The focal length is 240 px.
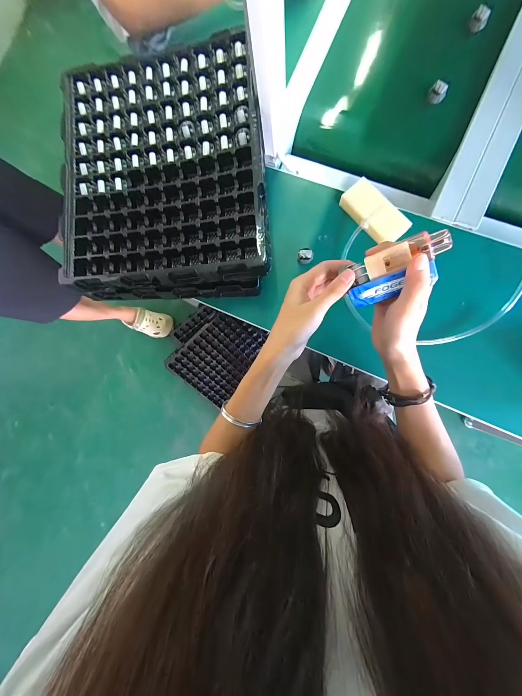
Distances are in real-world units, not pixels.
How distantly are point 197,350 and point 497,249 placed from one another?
0.944 m

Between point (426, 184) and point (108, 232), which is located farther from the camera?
point (426, 184)

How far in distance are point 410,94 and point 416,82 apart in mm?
22

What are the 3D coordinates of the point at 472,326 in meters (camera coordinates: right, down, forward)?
(0.360, -0.037, 0.412)

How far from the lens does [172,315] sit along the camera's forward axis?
1.235 metres

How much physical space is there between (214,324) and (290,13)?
81.9 cm

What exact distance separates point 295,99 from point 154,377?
1.220 metres

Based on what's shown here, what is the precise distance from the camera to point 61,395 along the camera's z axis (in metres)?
1.346

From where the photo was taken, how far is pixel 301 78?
1.552 ft

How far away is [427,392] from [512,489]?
1204mm

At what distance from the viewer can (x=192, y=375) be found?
1076mm

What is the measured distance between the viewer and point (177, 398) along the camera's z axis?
4.380 ft

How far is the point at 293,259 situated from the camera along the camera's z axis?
0.455 meters

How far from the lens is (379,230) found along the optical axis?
42.5 cm

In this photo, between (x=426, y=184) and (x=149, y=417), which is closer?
(x=426, y=184)

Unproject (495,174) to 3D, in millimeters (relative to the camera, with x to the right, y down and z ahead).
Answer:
(402, -297, 415)

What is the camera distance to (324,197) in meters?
0.459

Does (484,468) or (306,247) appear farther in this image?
(484,468)

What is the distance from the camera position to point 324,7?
462 millimetres

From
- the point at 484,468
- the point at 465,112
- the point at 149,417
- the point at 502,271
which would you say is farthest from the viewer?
the point at 149,417

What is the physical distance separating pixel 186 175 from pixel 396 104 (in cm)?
42.9

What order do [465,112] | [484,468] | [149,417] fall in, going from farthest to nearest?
[149,417] > [484,468] > [465,112]

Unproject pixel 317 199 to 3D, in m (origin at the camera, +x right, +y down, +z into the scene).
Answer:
(0.107, -0.283, 0.461)
